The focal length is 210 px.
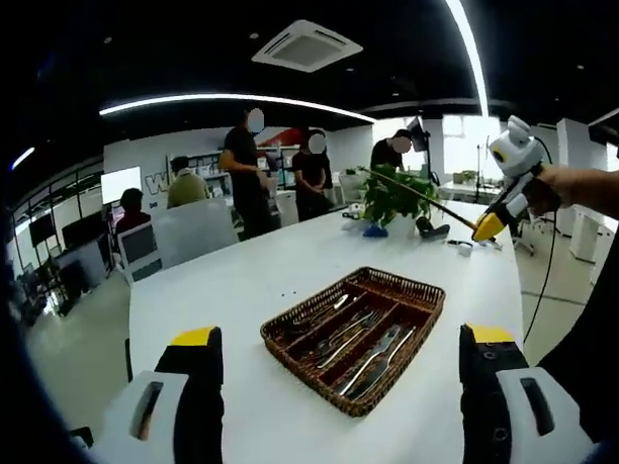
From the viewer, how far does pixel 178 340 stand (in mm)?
85

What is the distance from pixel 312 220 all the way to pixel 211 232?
64.3 cm

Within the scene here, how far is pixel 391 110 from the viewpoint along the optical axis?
188.34 inches

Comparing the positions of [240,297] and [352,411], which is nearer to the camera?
[352,411]

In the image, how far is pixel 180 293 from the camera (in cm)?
63.3

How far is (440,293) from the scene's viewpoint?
41.8 cm

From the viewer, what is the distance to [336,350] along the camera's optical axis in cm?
36.6

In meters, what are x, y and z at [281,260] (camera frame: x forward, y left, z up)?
(0.831, 0.110, -0.110)

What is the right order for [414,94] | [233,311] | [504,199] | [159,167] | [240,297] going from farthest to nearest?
[159,167] → [414,94] → [240,297] → [233,311] → [504,199]

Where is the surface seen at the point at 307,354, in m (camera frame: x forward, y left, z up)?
(0.362, 0.008, -0.233)

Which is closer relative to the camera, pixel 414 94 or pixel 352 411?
pixel 352 411

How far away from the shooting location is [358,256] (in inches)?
31.01

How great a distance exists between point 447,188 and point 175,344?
3.614 m

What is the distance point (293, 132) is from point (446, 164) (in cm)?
429.3

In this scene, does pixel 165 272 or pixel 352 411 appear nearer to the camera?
pixel 352 411

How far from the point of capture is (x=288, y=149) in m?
5.495

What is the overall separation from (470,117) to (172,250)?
587.0 cm

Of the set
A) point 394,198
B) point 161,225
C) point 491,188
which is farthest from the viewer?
point 491,188

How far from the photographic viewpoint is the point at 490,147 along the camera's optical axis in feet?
0.710

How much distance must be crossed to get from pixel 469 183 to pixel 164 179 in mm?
6447

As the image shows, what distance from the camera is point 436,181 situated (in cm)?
302.9

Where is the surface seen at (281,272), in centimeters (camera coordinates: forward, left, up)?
(72.8, 9.7, -13.9)

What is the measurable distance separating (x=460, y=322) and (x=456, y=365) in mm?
129
